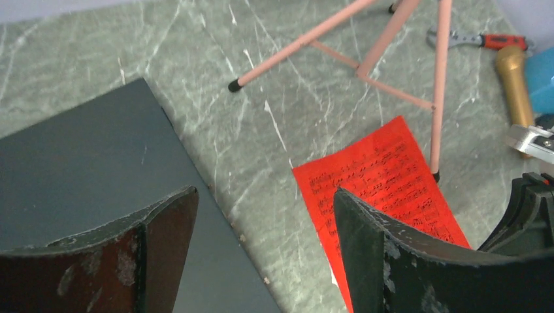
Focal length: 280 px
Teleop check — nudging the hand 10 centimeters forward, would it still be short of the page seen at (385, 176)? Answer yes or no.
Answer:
Yes.
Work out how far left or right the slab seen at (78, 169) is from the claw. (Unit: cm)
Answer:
26.9 centimeters left, roughly.
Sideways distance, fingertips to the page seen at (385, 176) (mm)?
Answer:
172 millimeters right, more or less.
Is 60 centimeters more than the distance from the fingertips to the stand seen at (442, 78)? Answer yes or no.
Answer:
Yes.
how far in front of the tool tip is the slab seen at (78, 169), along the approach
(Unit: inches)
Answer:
Roughly 5.8 inches.
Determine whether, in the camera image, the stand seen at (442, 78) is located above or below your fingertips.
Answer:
The stand seen at (442, 78) appears above the fingertips in the camera image.
